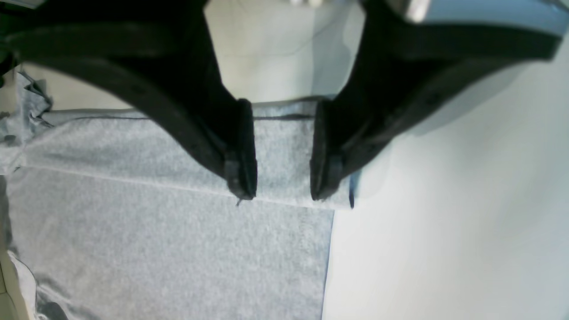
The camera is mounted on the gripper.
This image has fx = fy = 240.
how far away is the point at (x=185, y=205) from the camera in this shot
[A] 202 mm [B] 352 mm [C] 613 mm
A
